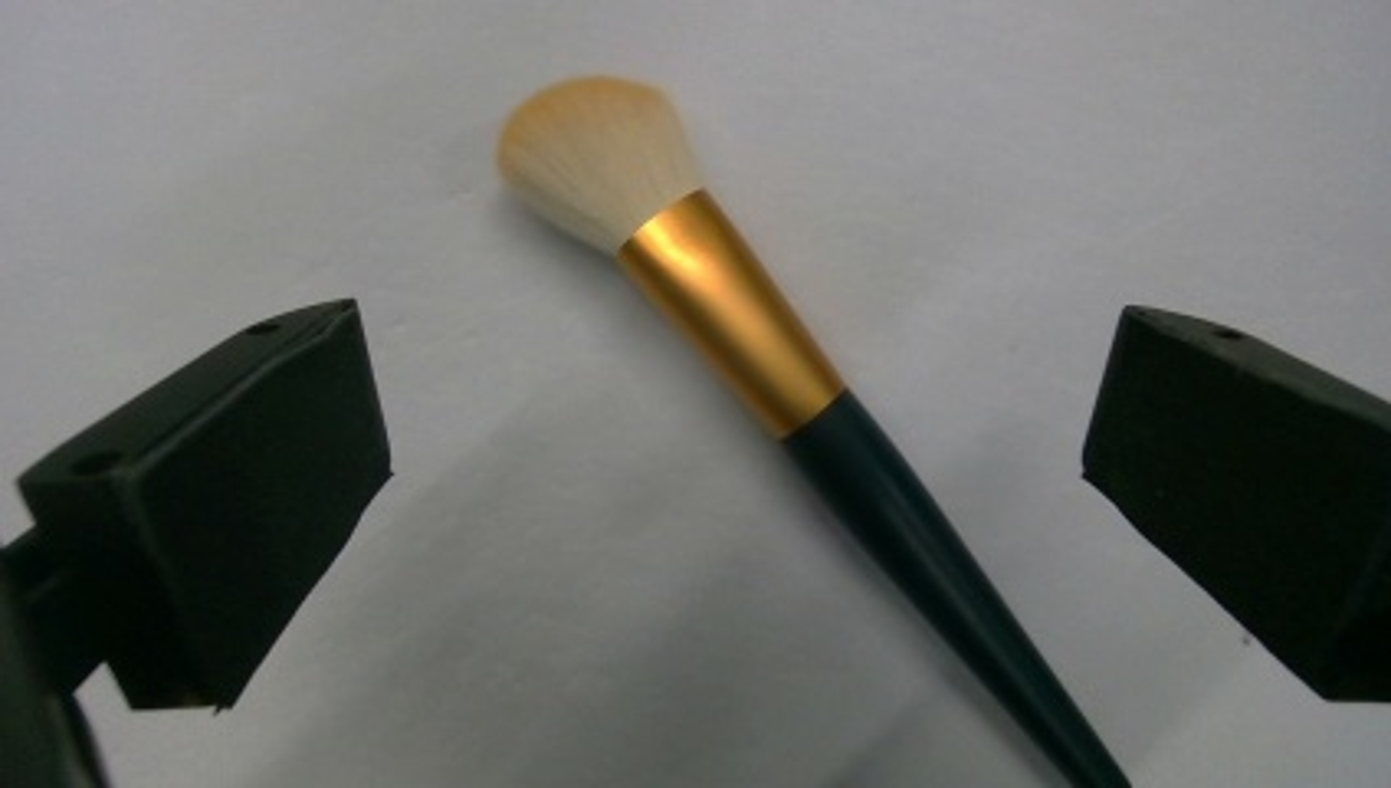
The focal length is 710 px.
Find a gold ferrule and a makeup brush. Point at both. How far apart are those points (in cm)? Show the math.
Gold ferrule: at (687, 257), depth ~ 13.1 cm
Makeup brush: at (595, 159), depth ~ 12.9 cm
Gap in the image plane ~ 2.4 cm
Depth gap = 13.1 - 12.9 = 0.2 cm
Straight-line distance = sqrt(gap in the image plane**2 + depth gap**2) = sqrt(2.4**2 + 0.2**2) = 2.4 cm
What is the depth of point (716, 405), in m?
0.14
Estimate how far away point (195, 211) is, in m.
0.14
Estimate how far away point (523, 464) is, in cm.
14.0
